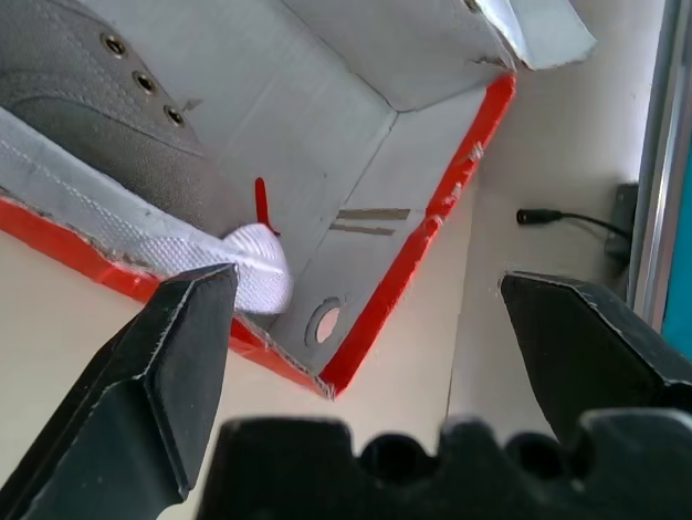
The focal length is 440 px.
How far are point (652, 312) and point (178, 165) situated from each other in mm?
273

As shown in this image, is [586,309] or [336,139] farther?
[336,139]

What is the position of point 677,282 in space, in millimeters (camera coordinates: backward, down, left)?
(-252, 13, -191)

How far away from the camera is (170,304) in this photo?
73 millimetres

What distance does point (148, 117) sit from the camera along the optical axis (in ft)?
0.387

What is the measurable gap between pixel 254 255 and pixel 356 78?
0.145 m

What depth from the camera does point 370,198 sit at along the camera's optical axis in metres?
0.218

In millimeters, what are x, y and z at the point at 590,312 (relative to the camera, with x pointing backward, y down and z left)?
(-72, 9, -40)

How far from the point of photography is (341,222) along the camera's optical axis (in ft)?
0.741

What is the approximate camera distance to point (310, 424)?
0.170 feet

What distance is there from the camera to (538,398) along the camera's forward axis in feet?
0.293

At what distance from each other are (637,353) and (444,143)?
5.74 inches

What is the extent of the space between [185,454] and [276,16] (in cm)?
20.5

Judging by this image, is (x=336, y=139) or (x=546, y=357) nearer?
(x=546, y=357)

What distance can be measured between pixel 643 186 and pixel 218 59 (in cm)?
26.1

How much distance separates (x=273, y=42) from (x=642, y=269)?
25.1cm

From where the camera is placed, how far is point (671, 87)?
0.266m

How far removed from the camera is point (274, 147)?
21.7cm

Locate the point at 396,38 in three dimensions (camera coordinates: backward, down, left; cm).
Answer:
(-19.4, -9.9, -2.2)

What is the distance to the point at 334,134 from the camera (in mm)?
234

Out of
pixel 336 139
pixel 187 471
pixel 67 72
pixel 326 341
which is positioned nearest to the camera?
pixel 187 471

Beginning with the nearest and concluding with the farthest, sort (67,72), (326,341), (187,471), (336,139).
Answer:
(187,471) < (67,72) < (326,341) < (336,139)
